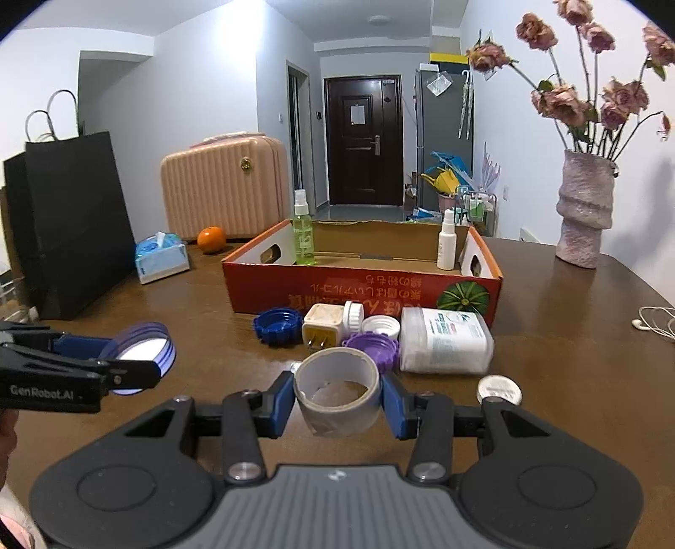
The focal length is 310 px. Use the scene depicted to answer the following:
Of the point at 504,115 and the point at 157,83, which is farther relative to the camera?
the point at 157,83

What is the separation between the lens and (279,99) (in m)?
2.819

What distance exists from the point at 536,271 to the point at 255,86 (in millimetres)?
2860

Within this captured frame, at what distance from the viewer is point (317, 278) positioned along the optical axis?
34.4 cm

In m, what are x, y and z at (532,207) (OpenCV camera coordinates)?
(0.930, -0.467, 1.253)

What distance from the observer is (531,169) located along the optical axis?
4.034 ft

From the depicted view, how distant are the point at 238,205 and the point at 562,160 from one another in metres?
1.157

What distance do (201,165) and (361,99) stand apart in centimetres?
440.3

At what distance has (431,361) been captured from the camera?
0.859 feet

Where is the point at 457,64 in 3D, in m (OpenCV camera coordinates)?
(1.154, -2.340, 2.237)

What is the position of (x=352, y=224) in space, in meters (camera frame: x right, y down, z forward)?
(0.024, -0.139, 0.530)

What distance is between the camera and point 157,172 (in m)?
2.842

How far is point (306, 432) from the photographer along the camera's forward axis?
22.7cm

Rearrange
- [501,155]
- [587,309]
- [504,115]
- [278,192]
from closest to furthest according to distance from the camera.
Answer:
1. [587,309]
2. [278,192]
3. [504,115]
4. [501,155]

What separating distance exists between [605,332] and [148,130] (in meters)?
3.926

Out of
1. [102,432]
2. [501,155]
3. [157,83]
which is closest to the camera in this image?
[102,432]

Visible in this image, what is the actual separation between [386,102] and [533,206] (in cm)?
369.6

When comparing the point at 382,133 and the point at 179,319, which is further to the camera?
the point at 382,133

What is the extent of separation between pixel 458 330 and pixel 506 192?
1.790 m

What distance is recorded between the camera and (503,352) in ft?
0.977

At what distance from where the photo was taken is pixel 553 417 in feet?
0.695

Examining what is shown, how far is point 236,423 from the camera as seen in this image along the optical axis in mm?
76

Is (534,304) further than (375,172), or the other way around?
(375,172)
